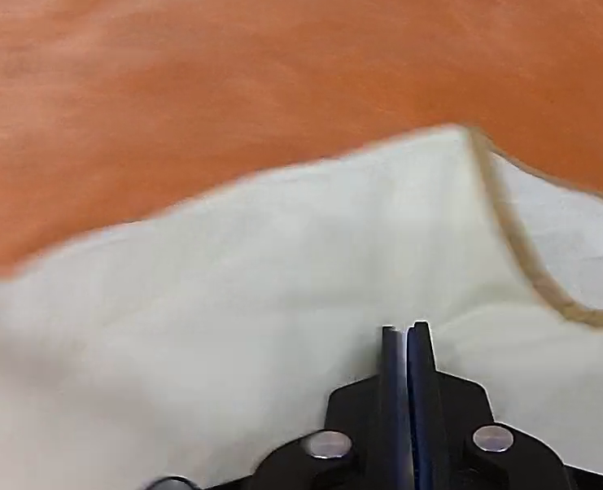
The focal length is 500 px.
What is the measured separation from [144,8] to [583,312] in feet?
0.937

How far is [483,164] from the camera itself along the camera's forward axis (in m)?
0.158

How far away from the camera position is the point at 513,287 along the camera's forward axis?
5.31 inches

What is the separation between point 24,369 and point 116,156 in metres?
0.094

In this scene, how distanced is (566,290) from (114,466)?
0.135 meters

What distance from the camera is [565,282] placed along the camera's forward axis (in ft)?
0.441

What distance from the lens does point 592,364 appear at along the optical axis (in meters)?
0.117

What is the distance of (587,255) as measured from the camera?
140 millimetres

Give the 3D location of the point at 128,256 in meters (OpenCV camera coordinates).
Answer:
(-0.054, 0.004, 0.153)

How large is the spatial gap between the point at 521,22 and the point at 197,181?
197mm

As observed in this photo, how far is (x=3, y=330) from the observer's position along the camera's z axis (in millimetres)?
144

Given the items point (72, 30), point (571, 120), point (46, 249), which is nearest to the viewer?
point (46, 249)

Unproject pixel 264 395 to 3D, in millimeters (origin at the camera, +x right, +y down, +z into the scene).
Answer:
(-10, 38, 124)

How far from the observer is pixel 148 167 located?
7.44 inches

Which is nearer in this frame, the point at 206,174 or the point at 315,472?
the point at 315,472

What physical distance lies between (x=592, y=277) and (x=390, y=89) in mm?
119

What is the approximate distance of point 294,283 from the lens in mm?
141

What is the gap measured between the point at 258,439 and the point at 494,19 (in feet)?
0.800

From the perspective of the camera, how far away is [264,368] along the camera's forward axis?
0.420ft

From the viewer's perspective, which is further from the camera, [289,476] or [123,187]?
[123,187]

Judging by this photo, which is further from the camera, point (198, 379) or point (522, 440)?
point (198, 379)

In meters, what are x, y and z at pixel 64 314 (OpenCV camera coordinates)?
(-0.075, 0.022, 0.145)

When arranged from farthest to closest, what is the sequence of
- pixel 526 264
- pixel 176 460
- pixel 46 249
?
pixel 46 249
pixel 526 264
pixel 176 460
